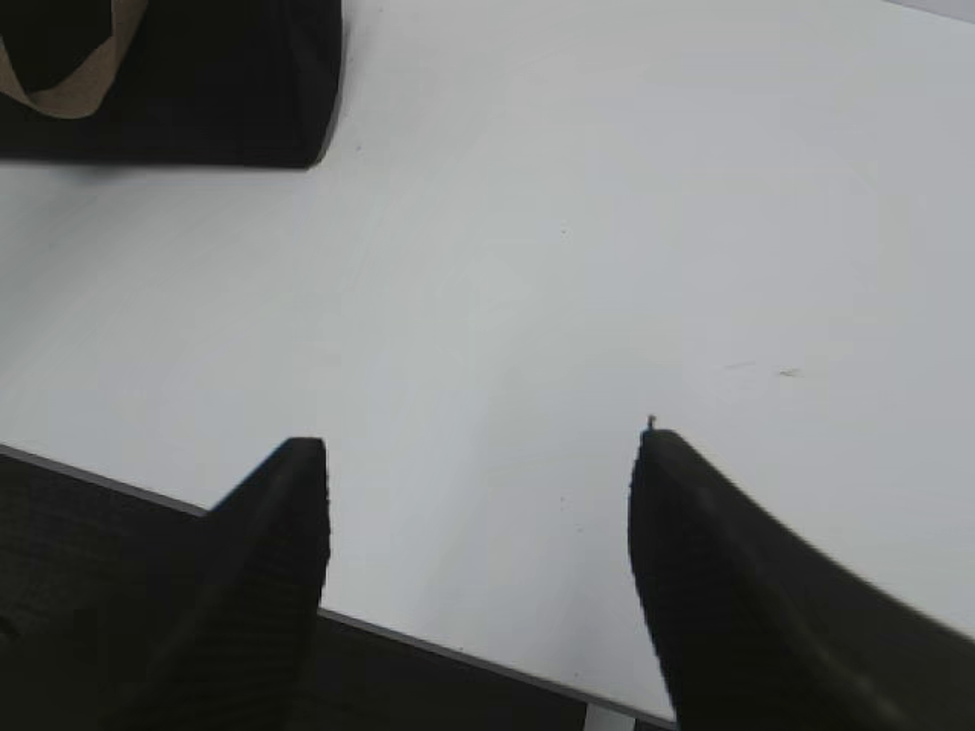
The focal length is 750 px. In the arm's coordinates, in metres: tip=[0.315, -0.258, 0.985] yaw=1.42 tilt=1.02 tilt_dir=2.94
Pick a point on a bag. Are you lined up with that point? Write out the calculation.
Bag: pixel (185, 82)
Going straight down, the gripper lands at: (435, 706)
Error right in the picture ~ -0.141 m
Error up in the picture ~ 0.293 m
Picture right, in the arm's axes = (cos(yaw), sin(yaw)) = (cos(1.42), sin(1.42)) = (0.150, 0.989)
Picture up, in the arm's axes = (-sin(yaw), cos(yaw)) = (-0.989, 0.150)
Move = error right * picture right + error up * picture up = -0.141 * (0.150, 0.989) + 0.293 * (-0.989, 0.150) = (-0.311, -0.095) m
New position = tip + move = (0.315, -0.258) + (-0.311, -0.095) = (0.004, -0.353) m
Distance to move = sqrt((-0.311)**2 + (-0.095)**2) = 0.325 m
Lined up (within 0.02 m)? 0.325 >= 0.02, so no
